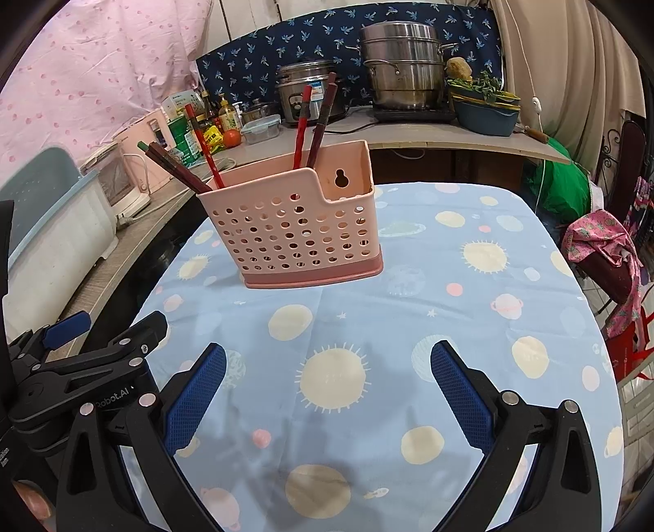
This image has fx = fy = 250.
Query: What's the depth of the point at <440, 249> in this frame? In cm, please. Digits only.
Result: 30.9
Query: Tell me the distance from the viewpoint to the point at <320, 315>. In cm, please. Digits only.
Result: 27.7
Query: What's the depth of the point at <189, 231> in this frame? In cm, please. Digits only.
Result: 67.9
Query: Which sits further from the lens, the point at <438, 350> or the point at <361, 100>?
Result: point at <361, 100>
